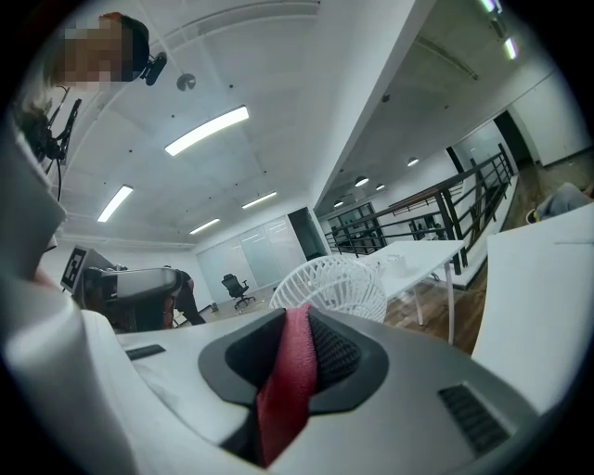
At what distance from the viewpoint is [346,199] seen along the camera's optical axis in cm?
577.0

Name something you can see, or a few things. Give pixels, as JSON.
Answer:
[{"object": "red woven cloth", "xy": [290, 372]}]

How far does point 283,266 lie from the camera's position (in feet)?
16.95

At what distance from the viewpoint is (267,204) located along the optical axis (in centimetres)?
533.8

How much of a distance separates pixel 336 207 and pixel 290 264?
3.13 m

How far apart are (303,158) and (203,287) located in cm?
612.2

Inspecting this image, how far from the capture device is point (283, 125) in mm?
2712

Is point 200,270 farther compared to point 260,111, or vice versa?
point 200,270

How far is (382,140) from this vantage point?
390.4 cm

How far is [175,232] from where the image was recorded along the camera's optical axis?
4479mm

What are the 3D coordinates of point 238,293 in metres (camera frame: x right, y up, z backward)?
(-1.758, -1.790, -3.852)

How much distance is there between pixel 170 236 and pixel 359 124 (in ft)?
21.02

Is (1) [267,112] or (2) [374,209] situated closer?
(1) [267,112]

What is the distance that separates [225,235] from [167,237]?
2235 millimetres

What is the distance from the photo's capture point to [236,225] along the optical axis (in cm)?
529.2

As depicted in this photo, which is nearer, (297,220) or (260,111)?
(260,111)

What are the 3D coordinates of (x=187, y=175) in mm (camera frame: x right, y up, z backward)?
(-2715, 1479, -2821)

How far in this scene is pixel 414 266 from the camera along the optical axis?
47.4 centimetres
